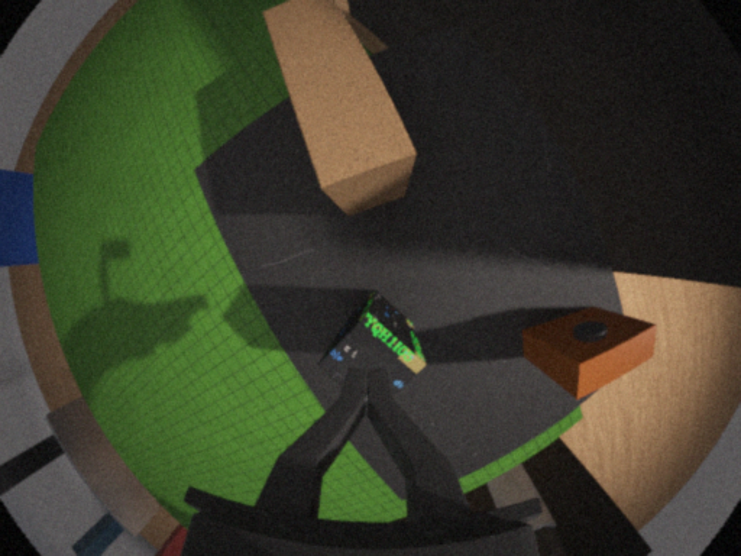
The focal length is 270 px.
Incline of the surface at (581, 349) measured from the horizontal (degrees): 90 degrees
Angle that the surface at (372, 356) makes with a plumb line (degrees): 90 degrees
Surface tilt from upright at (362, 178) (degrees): 1 degree
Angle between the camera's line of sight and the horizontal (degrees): 84 degrees
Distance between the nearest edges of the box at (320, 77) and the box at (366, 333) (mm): 72 mm
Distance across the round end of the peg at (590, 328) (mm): 33 mm
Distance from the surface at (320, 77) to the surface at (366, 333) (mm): 157 mm
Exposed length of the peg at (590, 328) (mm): 6 mm
